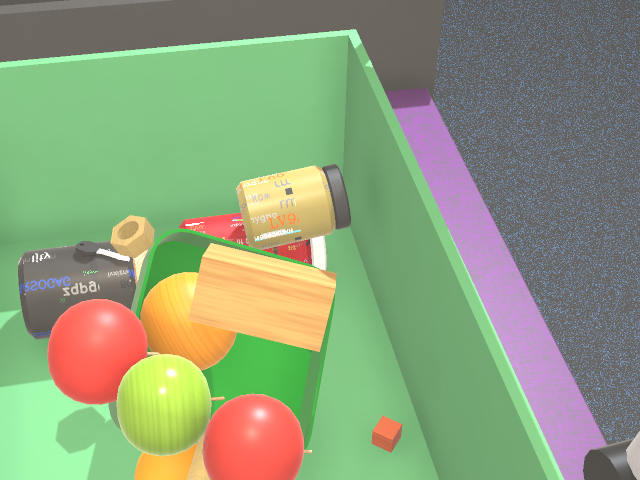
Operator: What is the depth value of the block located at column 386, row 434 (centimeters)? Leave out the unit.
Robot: 85.7
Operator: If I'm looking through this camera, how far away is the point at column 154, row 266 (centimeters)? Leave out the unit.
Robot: 85.8
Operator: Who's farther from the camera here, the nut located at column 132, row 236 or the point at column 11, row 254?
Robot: point at column 11, row 254
